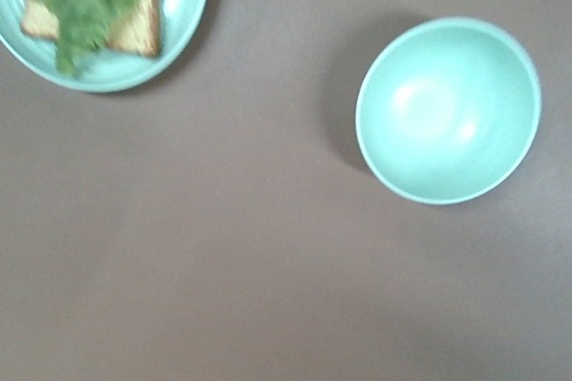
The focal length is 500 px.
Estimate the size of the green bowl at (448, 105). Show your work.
Physical size ≈ 13.6 cm
Edge pixels: (380, 178), (516, 42)
Size in pixels = √((516 − 380)² + (178 − 42)²) = 192 px
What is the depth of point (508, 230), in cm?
44.4
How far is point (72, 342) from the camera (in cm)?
51.7
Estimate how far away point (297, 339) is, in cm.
49.3
